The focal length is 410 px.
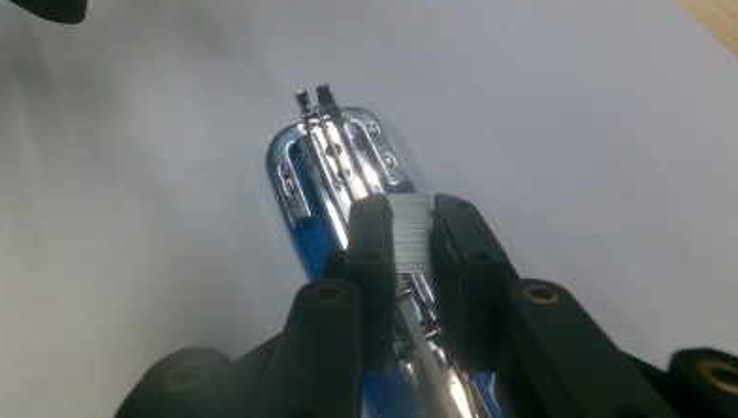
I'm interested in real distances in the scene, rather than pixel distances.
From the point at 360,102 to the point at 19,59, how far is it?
192 millimetres

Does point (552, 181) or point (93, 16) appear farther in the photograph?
point (93, 16)

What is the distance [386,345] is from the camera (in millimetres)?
77

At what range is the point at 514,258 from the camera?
0.176m

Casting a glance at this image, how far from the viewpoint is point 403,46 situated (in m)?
0.225

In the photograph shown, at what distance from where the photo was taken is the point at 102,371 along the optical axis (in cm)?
16.0

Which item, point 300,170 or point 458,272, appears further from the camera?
point 300,170

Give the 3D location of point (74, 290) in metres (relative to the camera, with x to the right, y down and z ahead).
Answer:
(-0.125, 0.035, 0.173)

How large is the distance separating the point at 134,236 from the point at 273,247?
6.3 centimetres

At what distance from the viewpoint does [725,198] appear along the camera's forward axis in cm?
18.4

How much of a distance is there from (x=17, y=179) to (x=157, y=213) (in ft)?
0.241

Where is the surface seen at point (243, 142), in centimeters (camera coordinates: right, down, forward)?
(-6.2, -3.3, 20.2)

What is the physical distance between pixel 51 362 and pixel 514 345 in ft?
0.597

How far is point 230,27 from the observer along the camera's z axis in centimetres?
23.3

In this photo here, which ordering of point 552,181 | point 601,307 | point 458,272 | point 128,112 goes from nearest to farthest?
point 458,272 < point 601,307 < point 552,181 < point 128,112

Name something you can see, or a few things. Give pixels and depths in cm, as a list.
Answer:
- open stapler [337, 179]: 16.7 cm

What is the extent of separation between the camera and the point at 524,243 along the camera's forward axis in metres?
0.178

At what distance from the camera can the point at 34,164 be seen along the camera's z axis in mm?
199
